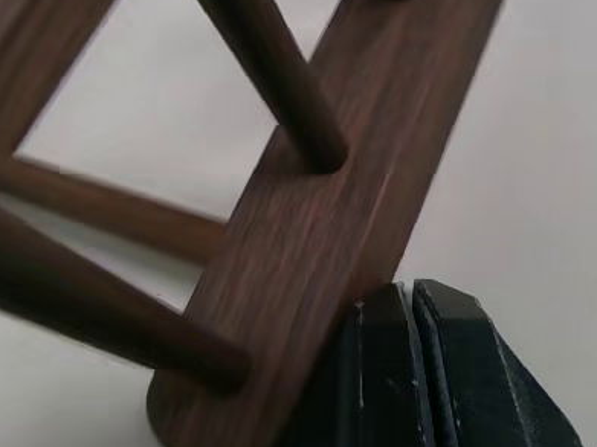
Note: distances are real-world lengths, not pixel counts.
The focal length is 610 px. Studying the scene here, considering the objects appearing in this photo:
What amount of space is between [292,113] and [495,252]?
4.6 cm

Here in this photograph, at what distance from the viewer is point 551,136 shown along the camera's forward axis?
0.11m

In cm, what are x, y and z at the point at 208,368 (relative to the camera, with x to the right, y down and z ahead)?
(-1.2, 1.9, 7.9)

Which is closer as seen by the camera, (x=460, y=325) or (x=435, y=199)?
(x=460, y=325)

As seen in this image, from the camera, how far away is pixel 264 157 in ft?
0.35

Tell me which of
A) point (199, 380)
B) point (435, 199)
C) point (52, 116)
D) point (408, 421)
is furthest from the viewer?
point (52, 116)

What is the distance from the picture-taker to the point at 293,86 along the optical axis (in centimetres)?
8.4

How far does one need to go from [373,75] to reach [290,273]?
0.126 ft

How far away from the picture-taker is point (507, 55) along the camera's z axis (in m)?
0.12

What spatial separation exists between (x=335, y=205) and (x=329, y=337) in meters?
0.02

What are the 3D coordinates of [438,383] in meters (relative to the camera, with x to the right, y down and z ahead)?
(0.016, 0.018, 0.065)

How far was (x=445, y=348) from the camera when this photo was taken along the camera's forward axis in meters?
0.07

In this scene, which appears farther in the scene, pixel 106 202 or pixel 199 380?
pixel 106 202

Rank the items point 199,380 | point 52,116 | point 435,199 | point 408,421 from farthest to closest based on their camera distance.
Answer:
point 52,116, point 435,199, point 199,380, point 408,421

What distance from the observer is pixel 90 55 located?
0.599 feet

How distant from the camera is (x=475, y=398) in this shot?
0.206 feet

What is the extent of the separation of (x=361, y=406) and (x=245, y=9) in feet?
0.16

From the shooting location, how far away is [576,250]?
4.00 inches

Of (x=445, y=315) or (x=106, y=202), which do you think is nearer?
(x=445, y=315)

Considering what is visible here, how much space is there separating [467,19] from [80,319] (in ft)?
0.28

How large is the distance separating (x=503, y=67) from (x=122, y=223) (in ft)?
0.28

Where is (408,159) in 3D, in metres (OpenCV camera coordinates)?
(0.018, -0.011, 0.100)

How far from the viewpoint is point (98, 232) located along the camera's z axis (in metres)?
0.13
